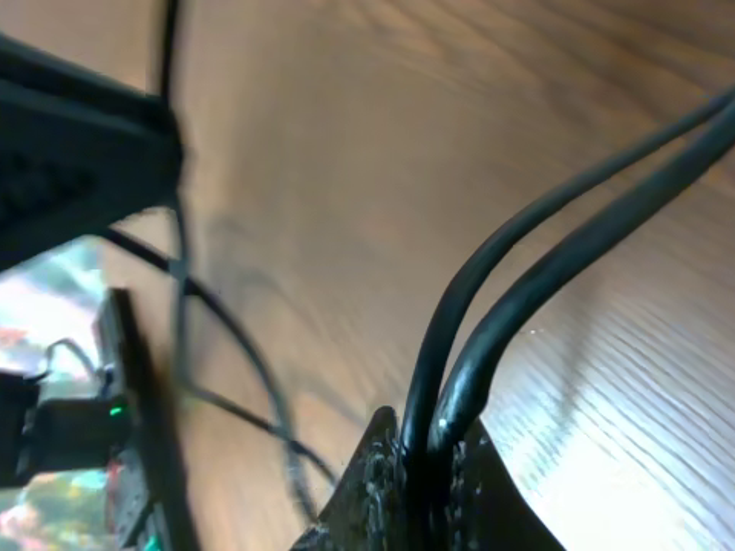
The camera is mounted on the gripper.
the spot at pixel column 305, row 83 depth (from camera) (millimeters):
396
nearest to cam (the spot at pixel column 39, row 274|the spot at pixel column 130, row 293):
spot at pixel column 130, row 293
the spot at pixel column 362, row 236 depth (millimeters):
306
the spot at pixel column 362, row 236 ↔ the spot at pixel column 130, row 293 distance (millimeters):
426
